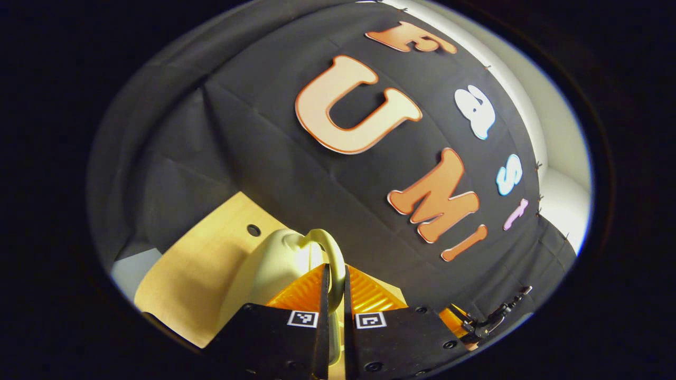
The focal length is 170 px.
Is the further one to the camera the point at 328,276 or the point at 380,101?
the point at 380,101

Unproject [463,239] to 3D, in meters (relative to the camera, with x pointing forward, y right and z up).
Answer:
(0.650, 0.632, -0.258)

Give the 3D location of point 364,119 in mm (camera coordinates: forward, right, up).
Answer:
(470, 83, 260)

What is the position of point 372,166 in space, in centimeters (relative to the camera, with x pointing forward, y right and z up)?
(54.9, 11.7, 10.4)

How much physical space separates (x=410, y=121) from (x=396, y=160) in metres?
0.159

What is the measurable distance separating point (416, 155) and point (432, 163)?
72mm

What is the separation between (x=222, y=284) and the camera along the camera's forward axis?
1.011 feet

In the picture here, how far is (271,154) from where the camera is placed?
1.800 feet

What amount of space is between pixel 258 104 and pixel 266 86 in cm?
7.7

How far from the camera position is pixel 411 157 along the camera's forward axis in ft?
1.718

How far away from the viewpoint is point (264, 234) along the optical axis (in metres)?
0.614

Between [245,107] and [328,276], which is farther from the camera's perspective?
[245,107]

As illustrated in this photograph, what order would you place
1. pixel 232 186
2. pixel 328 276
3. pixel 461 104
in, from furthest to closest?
pixel 232 186
pixel 461 104
pixel 328 276

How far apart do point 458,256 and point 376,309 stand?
33.51 inches

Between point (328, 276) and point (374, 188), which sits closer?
point (328, 276)

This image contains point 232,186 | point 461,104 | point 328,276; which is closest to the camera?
point 328,276

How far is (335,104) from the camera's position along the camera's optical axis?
1.484 ft

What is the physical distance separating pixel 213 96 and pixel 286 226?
70.8 centimetres

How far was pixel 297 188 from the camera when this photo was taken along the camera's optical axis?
1.988 ft

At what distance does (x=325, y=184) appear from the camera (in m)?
0.591

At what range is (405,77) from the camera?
0.397m

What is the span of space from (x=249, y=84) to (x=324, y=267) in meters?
0.657

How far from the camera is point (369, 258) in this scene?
764mm
